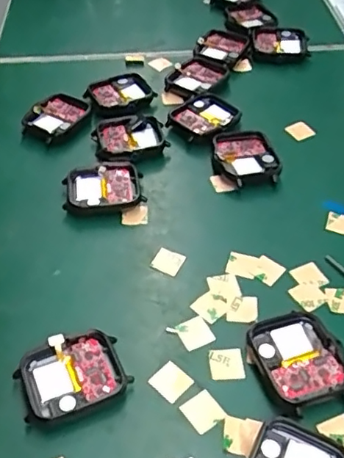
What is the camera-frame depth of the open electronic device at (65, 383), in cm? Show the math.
Opposite edges: (28, 423), (133, 376)
Actual span parallel to the image plane ≈ 5.2 cm
Span in pixels = √((133 − 28)² + (423 − 376)²) = 115 px
Focal length ≈ 550 px
Depth = focal length × actual span / span in pixels = 550 × 5.2 / 115 = 24.9 cm
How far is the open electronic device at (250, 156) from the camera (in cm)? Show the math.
Opposite edges: (211, 161), (280, 161)
Actual span parallel to the image plane ≈ 4.4 cm
Span in pixels = 280 − 211 = 69 px
Depth = focal length × actual span / span in pixels = 550 × 4.4 / 69 = 35.1 cm
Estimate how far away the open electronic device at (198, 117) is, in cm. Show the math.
Opposite edges: (167, 127), (227, 101)
Actual span parallel to the image plane ≈ 4.5 cm
Span in pixels = √((227 − 167)² + (127 − 101)²) = 65 px
Depth = focal length × actual span / span in pixels = 550 × 4.5 / 65 = 38.1 cm
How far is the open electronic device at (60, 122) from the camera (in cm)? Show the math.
Opposite edges: (23, 132), (90, 105)
Actual span parallel to the image plane ≈ 5.1 cm
Span in pixels = √((90 − 23)² + (132 − 105)²) = 72 px
Depth = focal length × actual span / span in pixels = 550 × 5.1 / 72 = 39.0 cm
